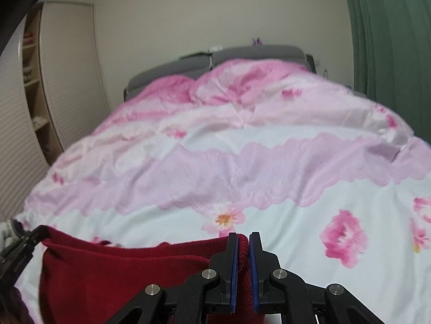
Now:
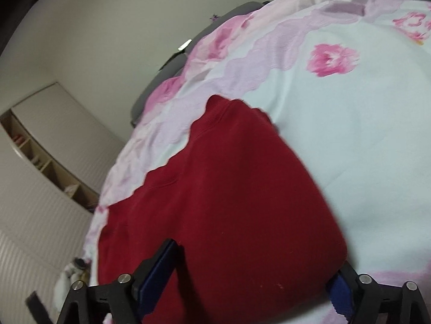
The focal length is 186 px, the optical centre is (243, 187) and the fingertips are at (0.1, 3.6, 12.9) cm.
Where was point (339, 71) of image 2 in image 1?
[343, 259]
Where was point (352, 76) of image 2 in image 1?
[350, 274]
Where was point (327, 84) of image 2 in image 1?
[329, 269]
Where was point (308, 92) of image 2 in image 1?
[312, 267]
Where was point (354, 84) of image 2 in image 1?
[344, 283]
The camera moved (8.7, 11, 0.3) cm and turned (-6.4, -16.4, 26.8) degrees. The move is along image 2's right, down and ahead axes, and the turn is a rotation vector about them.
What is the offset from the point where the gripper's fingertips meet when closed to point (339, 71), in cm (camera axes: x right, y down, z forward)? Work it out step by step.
Same point in image 1: (343, 259)
Lens distortion: large, but it mostly cancels out here
Corrected for the turn = (343, 259) rotated by (6.4, 16.4, -26.8) degrees = (446, 174)
Disparity in x = 446 - 339 = 107 px
Pixels from centre = 446 - 243 = 203 px
Depth = (focal length · move right - pixels from centre · move ahead) / disparity = (186 · 8.7 - 203 · 0.3) / 107 = (1618.2 - 60.9) / 107 = 1557.3 / 107 = 14.6 cm
Right of the camera ≈ 10.0 cm
Down from the camera ≈ -12.0 cm
Offset = (right, down, depth) - fingertips = (10.0, -12.0, 14.6) - (0.1, 3.6, 12.9) = (9.9, -15.6, 1.7) cm
If I closed now, would that point be between the fingertips? no
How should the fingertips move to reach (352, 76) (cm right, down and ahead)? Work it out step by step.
Same point in image 1: (350, 274)
Lens distortion: too large to triangulate
Depth ≈ 12.7 cm
Right of the camera ≈ 10.2 cm
Down from the camera ≈ -10.3 cm
Offset = (right, down, depth) - fingertips = (10.2, -10.3, 12.7) - (0.1, 3.6, 12.9) = (10.1, -13.9, -0.2) cm
If I closed now, would that point be between the fingertips? no
